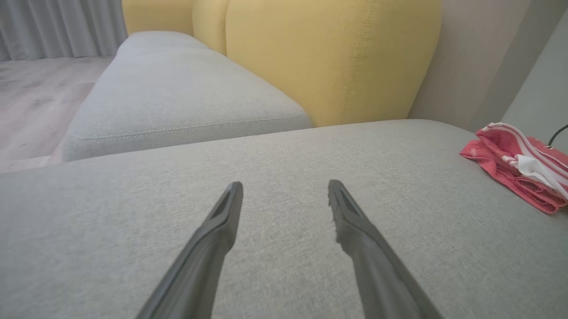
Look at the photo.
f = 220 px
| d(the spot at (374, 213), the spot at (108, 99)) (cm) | 58 |
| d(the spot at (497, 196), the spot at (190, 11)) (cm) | 276 |
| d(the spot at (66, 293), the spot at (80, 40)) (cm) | 371 |
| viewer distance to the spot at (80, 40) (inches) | 98 |
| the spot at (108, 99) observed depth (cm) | 47 |
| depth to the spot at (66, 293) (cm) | 13 |
